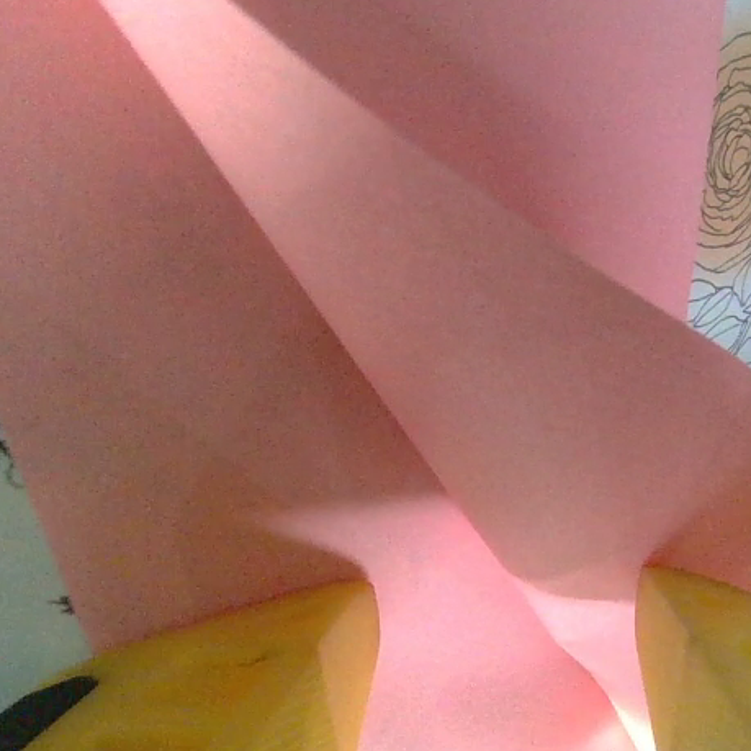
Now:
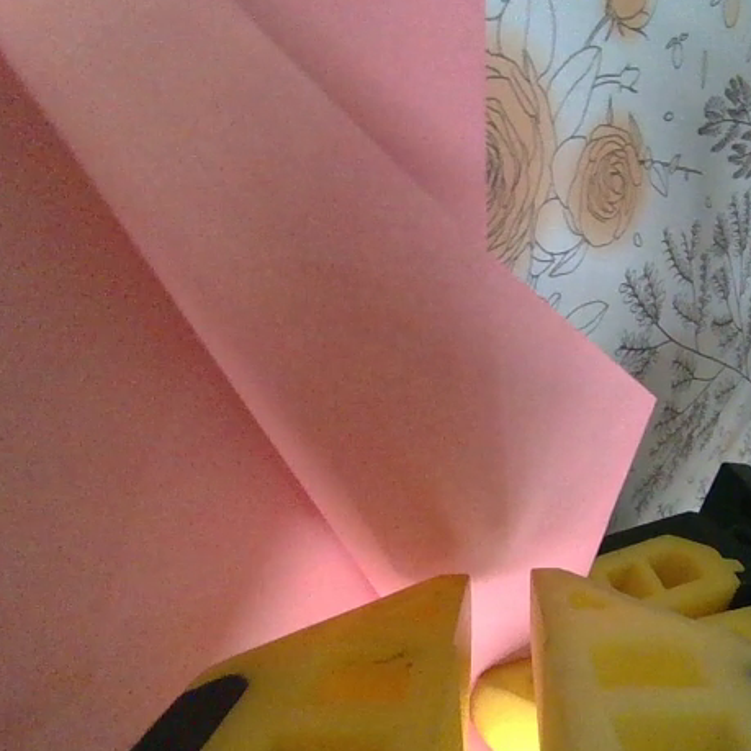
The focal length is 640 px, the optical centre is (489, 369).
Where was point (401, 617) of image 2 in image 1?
on the gripper
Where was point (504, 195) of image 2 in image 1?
out of view
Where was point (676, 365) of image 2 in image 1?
out of view
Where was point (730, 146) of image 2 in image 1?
out of view
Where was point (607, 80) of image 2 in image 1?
out of view
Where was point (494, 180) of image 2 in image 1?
out of view
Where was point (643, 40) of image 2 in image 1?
out of view
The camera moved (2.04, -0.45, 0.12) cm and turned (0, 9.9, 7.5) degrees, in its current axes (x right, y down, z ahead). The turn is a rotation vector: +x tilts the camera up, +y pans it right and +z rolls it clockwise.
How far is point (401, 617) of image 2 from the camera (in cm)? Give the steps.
Match in image 1: it moves with the camera, so can't triangulate
Depth by eye ≈ 7.6 cm
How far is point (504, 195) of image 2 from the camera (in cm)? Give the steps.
Match in image 1: out of view, so can't triangulate
Depth by eye ≈ 11.7 cm
